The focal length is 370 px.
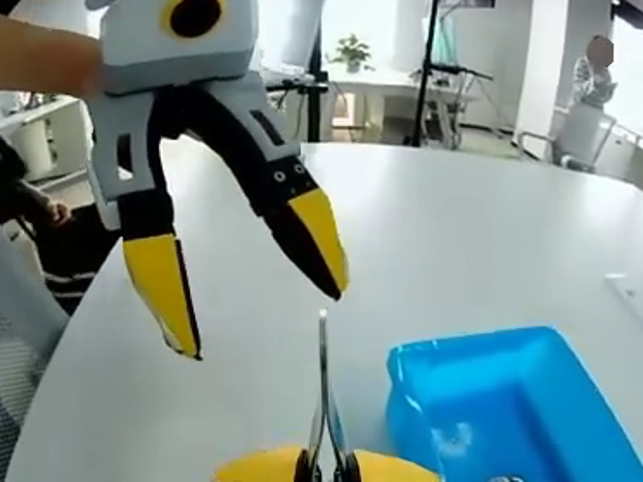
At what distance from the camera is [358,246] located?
0.373m

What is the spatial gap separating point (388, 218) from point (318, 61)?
0.613 meters

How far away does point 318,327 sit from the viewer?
0.270m

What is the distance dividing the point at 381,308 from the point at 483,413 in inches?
4.75

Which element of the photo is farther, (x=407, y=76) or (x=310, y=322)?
(x=407, y=76)

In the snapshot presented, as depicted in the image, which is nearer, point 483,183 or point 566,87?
point 483,183

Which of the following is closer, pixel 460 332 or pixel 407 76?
pixel 460 332

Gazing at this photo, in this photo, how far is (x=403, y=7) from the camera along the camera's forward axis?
3.520 m

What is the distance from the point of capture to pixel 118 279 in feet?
1.025

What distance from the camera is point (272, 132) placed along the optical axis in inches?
6.88

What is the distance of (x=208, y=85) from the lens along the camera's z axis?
170mm

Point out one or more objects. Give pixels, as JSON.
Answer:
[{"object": "tweezers", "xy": [322, 382]}]

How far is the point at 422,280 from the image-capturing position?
32.7cm

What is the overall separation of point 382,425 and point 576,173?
0.860 m

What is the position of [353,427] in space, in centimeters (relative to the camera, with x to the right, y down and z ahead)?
(1.9, 11.0, 19.6)

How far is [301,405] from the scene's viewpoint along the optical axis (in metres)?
0.209

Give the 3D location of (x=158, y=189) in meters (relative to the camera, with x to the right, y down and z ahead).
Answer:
(-0.065, -0.022, 0.136)

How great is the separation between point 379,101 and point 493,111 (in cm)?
210.1
